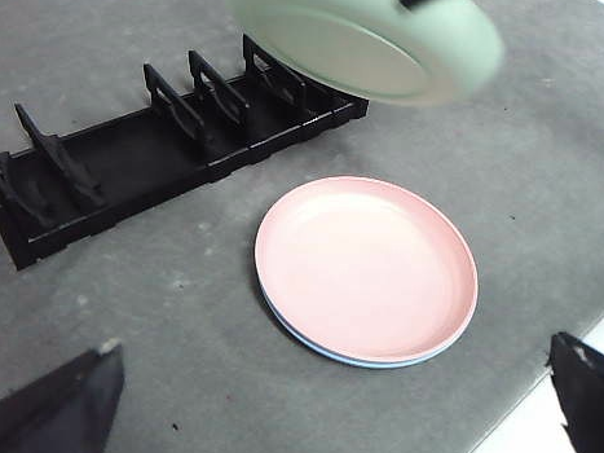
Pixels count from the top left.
Input: At which pixel can you see the stacked pink plate, and how far away, in m?
Output: (369, 269), 0.54 metres
Input: Please tell me the depth of the dish rack at (136, 153) as seen from the camera. No need to be exact. Tell me briefly.
Output: 0.61 metres or so.
Input: Give me the range from the camera to the grey table at (586, 148). No need to be exact. Tell me briefly.
Output: Roughly 0.70 metres.
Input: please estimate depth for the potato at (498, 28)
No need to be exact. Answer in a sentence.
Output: I can't see the potato here.
